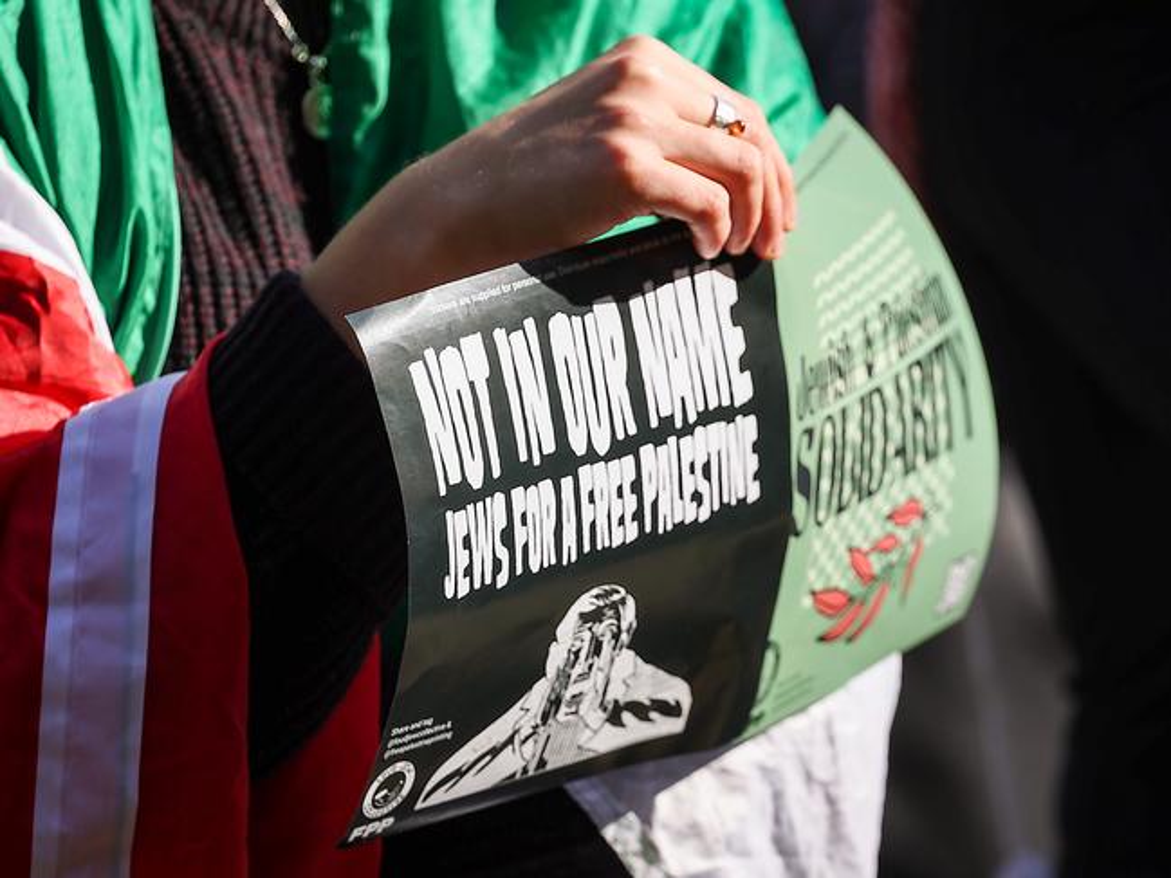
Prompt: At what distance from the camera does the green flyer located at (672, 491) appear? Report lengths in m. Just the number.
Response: 1.052

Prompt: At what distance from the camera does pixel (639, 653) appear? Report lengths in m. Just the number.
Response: 1.074

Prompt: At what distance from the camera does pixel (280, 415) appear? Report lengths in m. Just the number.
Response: 1.027

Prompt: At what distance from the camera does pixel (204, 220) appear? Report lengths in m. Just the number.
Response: 1.183

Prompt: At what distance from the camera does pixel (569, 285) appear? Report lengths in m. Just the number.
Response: 1.020

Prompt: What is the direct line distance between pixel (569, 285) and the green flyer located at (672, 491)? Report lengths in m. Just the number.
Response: 0.092

